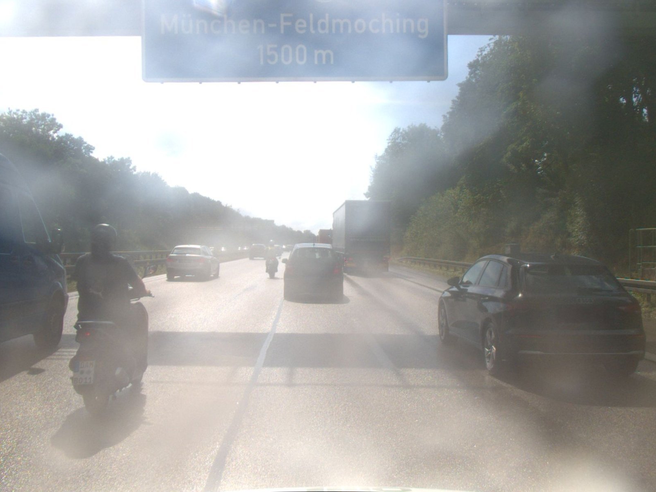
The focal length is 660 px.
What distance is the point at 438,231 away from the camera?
186ft

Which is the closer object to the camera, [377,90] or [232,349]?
[232,349]

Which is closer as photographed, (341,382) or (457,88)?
(341,382)

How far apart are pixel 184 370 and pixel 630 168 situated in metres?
24.6

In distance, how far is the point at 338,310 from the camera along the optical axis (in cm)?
1561

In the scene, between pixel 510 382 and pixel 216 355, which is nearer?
pixel 510 382

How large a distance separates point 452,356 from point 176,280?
1987cm

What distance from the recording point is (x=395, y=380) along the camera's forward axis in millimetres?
7556

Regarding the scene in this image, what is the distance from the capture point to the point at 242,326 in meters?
12.5

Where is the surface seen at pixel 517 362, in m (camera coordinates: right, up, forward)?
(2.08, -1.22, 7.27)

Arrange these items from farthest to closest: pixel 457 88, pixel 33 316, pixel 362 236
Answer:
1. pixel 362 236
2. pixel 457 88
3. pixel 33 316

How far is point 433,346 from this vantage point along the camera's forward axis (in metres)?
10.3

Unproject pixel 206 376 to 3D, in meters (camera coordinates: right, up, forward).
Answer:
(-1.43, -1.46, 7.77)

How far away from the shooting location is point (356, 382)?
7.38 meters

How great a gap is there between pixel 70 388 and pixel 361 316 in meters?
9.79

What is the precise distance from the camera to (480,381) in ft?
24.8

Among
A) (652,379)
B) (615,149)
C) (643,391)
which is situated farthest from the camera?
(615,149)

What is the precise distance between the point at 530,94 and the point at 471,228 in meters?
23.0

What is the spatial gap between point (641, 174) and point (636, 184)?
46cm

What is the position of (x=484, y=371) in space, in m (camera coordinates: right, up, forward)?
(1.94, -1.48, 8.21)

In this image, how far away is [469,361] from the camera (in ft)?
29.2

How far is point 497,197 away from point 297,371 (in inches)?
1729

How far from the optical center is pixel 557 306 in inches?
286
